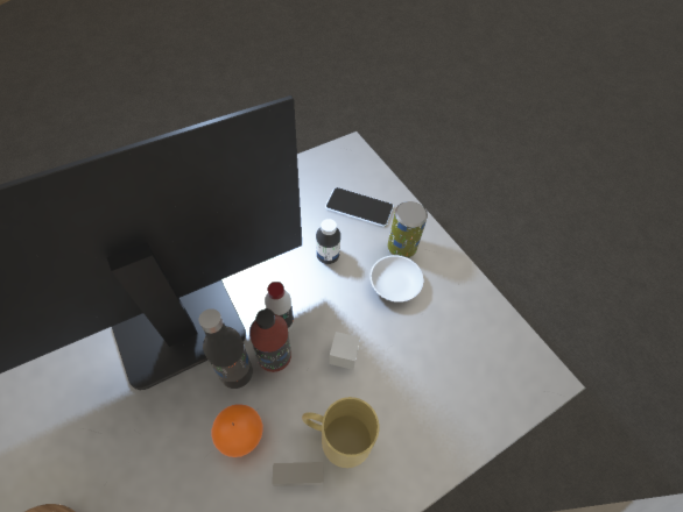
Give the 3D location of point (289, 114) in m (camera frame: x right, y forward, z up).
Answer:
(-0.067, 0.580, 0.185)

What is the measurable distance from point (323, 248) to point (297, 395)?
0.954 feet

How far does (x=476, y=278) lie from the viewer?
943 mm

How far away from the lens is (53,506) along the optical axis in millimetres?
671

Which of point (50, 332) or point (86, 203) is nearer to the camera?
point (86, 203)

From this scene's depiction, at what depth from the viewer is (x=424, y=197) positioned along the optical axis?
2017 millimetres

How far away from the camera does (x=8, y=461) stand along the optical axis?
0.71 metres

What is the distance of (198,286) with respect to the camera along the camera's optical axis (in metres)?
0.77

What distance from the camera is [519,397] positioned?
804 mm

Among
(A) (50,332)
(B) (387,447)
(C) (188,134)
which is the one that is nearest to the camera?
(C) (188,134)

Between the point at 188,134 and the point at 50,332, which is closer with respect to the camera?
the point at 188,134

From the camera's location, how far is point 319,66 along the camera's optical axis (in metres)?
2.52

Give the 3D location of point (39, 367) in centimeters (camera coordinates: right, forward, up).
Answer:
(-54.6, 80.2, -20.1)

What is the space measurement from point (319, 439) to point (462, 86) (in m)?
2.26

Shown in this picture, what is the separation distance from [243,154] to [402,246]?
17.08 inches

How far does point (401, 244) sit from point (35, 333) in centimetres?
64.8

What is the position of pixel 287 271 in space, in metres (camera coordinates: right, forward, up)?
(-0.114, 0.933, -0.033)

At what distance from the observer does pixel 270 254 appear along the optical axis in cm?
80.6

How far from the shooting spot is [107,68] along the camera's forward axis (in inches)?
95.89

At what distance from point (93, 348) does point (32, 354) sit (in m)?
0.14

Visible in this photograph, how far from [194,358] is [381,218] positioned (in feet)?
1.64

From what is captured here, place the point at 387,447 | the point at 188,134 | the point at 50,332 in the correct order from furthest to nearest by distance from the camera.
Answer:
the point at 387,447 > the point at 50,332 > the point at 188,134
